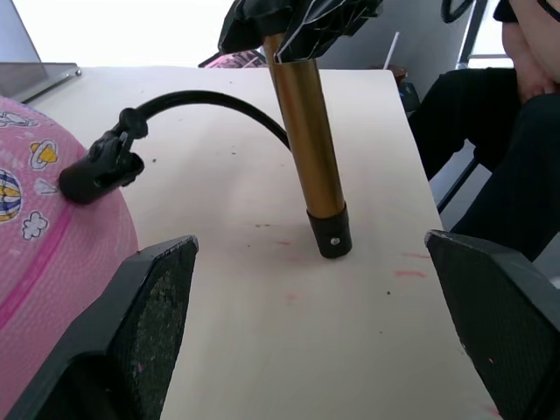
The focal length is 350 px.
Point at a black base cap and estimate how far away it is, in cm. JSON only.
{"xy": [331, 231], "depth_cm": 24.9}
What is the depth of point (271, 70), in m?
0.20
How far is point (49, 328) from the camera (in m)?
0.11
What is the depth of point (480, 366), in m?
0.08
